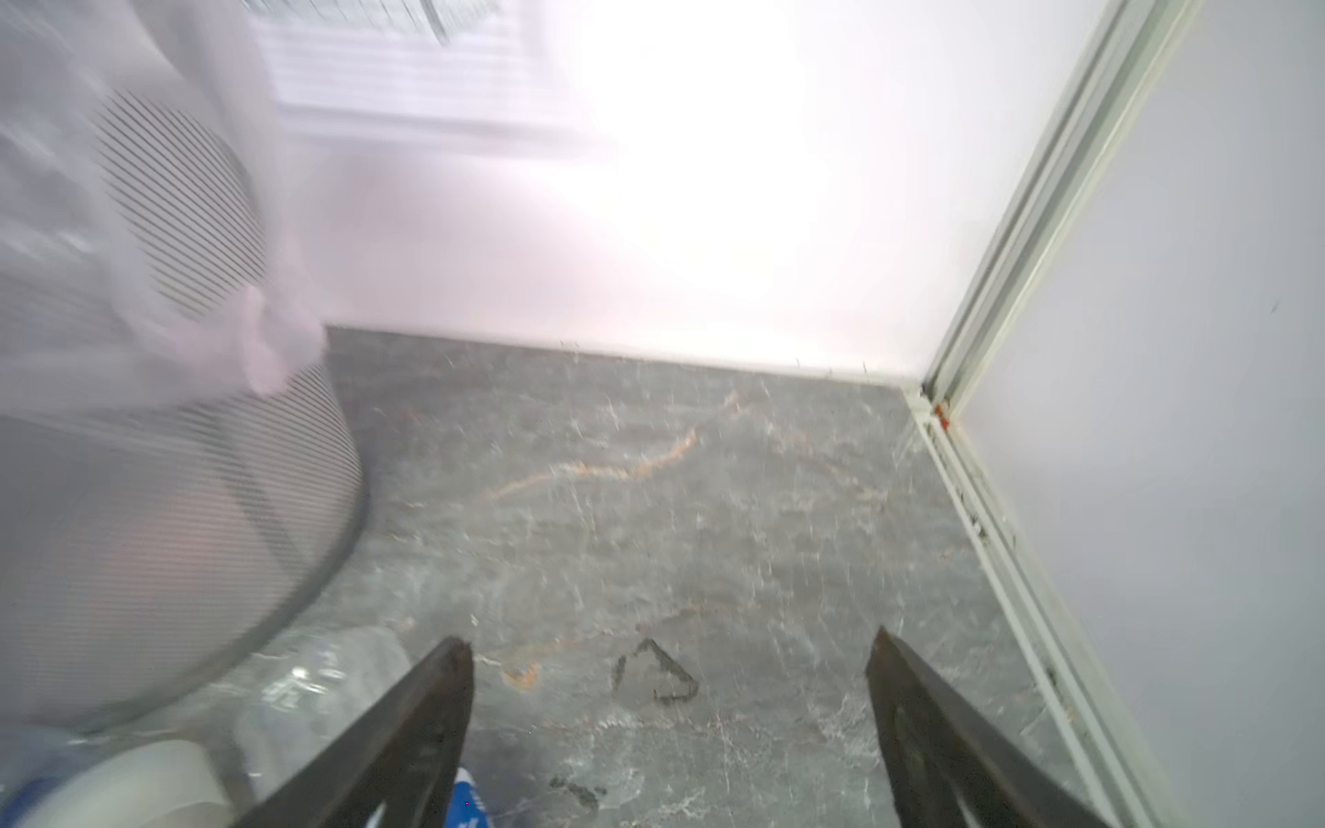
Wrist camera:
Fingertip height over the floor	191 millimetres
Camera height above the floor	290 millimetres
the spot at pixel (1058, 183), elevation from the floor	195 millimetres
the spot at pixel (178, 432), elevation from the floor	140 millimetres
